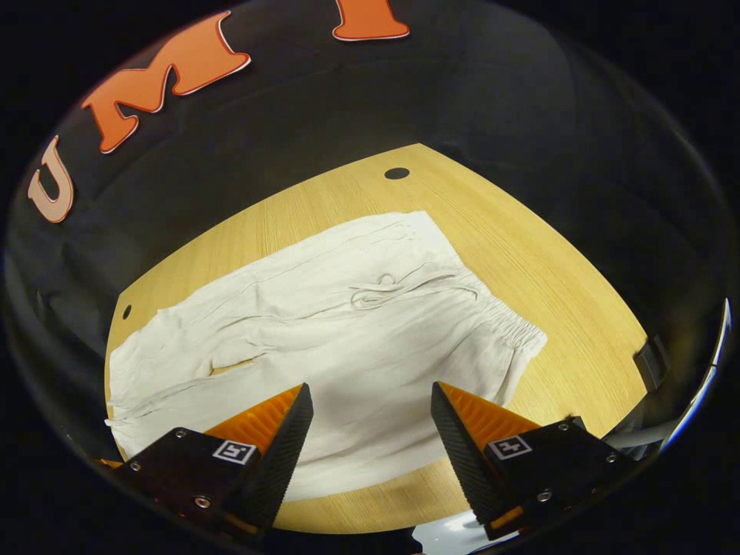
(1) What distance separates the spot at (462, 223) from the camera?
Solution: Around 35.1 cm.
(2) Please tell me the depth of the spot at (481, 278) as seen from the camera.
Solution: Around 28.4 cm.
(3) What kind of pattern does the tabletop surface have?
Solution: A light wood grain
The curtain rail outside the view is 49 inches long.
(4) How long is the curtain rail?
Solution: 49 inches
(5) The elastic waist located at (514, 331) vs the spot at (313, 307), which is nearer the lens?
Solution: The elastic waist located at (514, 331).
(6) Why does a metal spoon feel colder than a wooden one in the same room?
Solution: Metal conducts heat away from your hand faster than wood does.
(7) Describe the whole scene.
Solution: A pair of off-white drawstring trousers lies spread out on a light wood-coloured table, with two black and orange gripper fingers reaching in from the bottom. The surroundings are black, and orange and pale letters stand out against the dark background at the top and left.
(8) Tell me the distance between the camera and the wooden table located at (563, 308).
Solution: Around 23.0 cm.
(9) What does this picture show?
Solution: It shows a fisheye view of pale trousers laid on a wood-coloured table in front of a two-fingered gripper.
